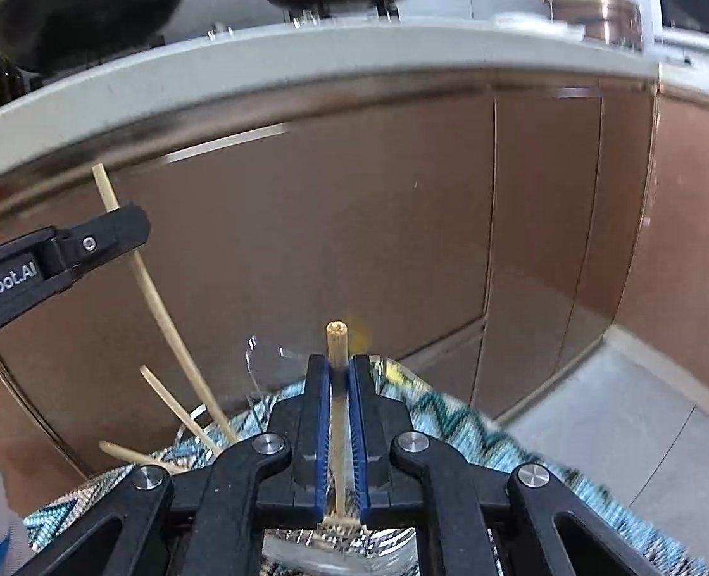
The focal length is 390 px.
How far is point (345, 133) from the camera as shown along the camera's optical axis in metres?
0.317

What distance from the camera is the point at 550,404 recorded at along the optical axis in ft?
2.855

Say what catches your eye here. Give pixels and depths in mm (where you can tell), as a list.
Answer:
- zigzag mat (470,436): 325 mm
- clear holder (343,550)

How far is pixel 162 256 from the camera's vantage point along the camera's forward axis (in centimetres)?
28.5

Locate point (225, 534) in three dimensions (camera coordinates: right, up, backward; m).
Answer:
(-0.021, -0.042, -0.053)

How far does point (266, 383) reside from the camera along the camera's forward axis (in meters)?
0.398

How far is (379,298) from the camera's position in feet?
1.389

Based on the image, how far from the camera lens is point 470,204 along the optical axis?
1.410 ft

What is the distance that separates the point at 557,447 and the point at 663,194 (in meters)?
0.637

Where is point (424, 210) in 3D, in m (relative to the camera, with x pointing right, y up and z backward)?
(0.074, 0.081, -0.400)

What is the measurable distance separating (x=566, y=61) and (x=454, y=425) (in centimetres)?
47.7

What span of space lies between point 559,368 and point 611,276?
0.254 m

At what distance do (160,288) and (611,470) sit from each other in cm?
94.5

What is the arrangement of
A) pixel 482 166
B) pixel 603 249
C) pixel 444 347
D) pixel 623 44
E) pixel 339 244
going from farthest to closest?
1. pixel 623 44
2. pixel 603 249
3. pixel 444 347
4. pixel 482 166
5. pixel 339 244

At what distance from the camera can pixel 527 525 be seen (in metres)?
0.057

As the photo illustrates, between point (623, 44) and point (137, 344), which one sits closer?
point (137, 344)

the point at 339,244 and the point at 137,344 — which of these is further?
the point at 339,244

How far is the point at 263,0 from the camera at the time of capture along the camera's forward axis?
660 mm
